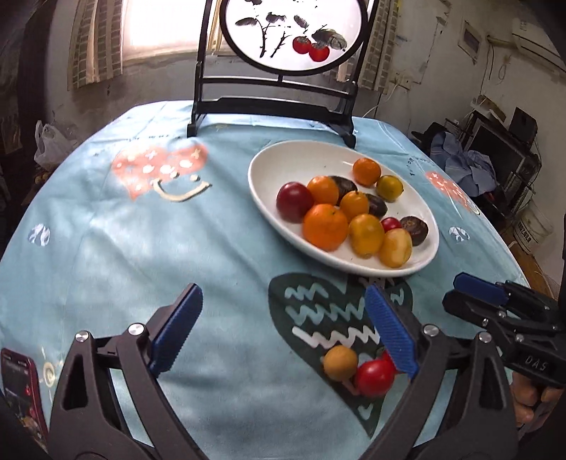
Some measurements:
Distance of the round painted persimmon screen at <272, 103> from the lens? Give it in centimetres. That's 42.3cm.
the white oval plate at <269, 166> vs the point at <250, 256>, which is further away It's the white oval plate at <269, 166>.
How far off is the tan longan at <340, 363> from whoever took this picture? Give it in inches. The camera is 4.9in from the tan longan at <340, 363>.
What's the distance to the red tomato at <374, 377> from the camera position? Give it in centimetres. 11.3cm, roughly.
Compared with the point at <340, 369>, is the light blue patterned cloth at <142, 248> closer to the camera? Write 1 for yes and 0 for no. 0
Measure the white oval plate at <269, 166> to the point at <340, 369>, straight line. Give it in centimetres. They're about 24.2cm apart.
